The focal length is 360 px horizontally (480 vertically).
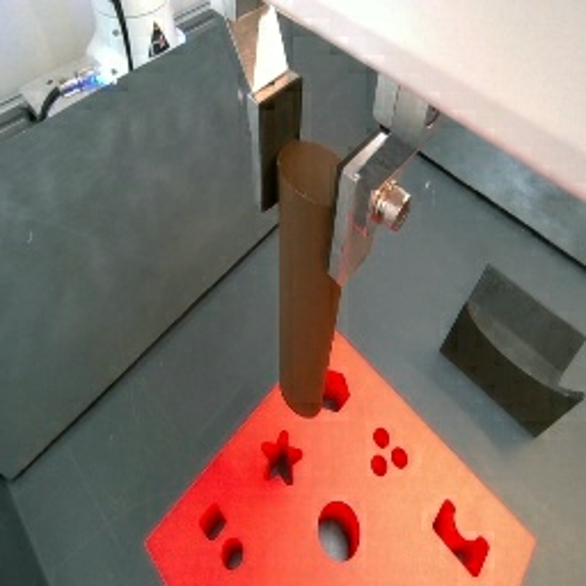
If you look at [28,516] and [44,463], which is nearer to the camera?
[28,516]

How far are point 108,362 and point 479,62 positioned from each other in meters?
0.407

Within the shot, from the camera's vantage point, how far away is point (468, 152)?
557 millimetres

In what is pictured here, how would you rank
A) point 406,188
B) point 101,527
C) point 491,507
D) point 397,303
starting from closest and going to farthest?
point 491,507
point 101,527
point 397,303
point 406,188

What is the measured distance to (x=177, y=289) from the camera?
1.410ft

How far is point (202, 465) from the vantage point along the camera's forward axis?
36.1 centimetres

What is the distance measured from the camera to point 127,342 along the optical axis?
39.9cm

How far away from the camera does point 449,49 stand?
6.6 centimetres

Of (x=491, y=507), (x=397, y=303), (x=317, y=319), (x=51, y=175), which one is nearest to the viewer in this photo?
(x=317, y=319)

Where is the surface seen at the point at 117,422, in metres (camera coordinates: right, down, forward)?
(-0.179, 0.101, 0.379)

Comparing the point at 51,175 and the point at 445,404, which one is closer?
the point at 51,175

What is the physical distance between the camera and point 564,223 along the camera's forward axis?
49.7 centimetres

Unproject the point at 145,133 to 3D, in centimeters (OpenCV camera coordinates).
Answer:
(-15.9, -13.7, 40.3)

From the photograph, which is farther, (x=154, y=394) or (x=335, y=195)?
(x=154, y=394)

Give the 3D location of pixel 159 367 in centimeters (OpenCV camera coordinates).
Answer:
(-14.5, 6.2, 40.9)

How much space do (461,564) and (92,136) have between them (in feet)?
1.497

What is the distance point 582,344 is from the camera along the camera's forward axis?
402mm

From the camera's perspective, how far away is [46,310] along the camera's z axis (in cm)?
35.5

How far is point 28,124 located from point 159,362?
1.613 ft

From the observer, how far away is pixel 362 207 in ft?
0.393

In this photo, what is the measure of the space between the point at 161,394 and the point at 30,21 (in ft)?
1.965

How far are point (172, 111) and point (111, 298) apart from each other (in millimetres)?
178

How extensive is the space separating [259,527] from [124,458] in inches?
6.29
